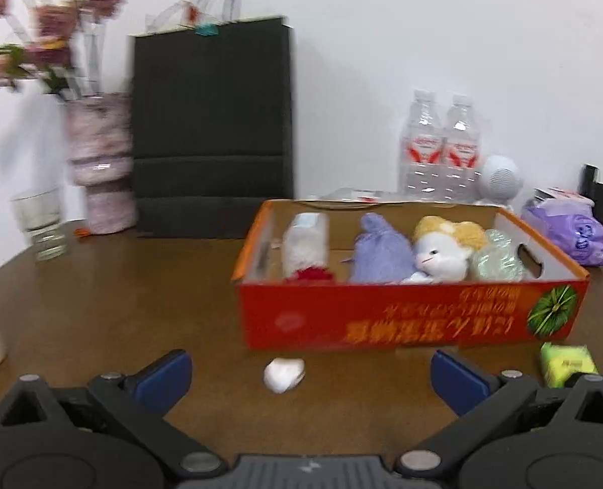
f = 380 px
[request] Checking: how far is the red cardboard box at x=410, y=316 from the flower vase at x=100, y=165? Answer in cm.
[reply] 51.7 cm
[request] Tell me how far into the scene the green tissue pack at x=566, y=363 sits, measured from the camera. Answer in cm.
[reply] 24.7 cm
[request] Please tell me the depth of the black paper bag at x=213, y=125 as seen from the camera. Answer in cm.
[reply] 51.1 cm
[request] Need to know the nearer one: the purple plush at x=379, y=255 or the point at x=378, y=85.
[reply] The purple plush at x=379, y=255
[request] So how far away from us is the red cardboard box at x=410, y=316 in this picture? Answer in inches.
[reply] 11.6 in
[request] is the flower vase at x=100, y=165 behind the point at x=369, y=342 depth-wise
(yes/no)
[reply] Yes
